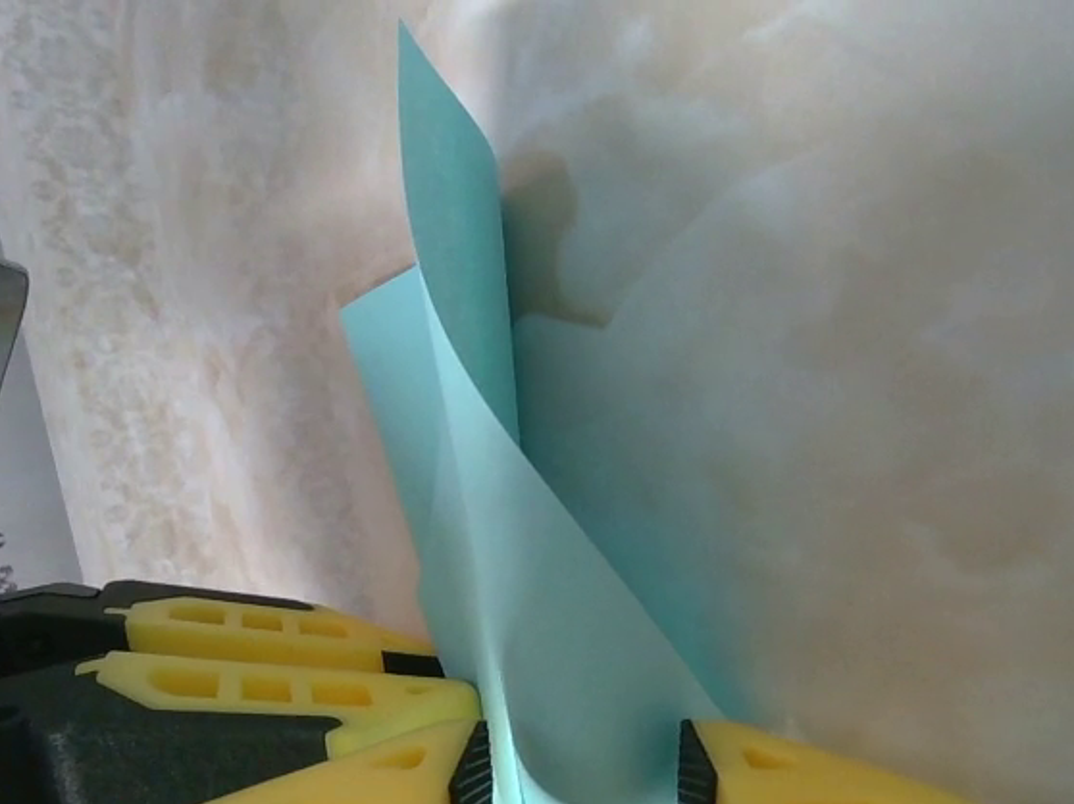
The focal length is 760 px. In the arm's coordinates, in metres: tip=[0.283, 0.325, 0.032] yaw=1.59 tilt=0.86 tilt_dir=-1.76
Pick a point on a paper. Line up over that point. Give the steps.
Paper: pixel (588, 691)
Spot straight below the gripper: (672, 705)
Offset right in the picture ≈ -0.013 m
Offset up in the picture ≈ -0.002 m
Picture right, in the arm's axes = (cos(yaw), sin(yaw)) = (cos(1.59), sin(1.59)) = (-0.019, 1.000)
Picture up, in the arm's axes = (-sin(yaw), cos(yaw)) = (-1.000, -0.019)
Move = offset right × picture right + offset up × picture up = -0.013 × (-0.019, 1.000) + (-0.002) × (-1.000, -0.019) = (0.002, -0.013) m
Target = tip + move = (0.283, 0.325) + (0.002, -0.013) = (0.285, 0.312) m
Distance to move = √(0.002² + (-0.013)²) = 0.013 m
Already lined up (within 0.02 m)? 0.013 < 0.02, so yes
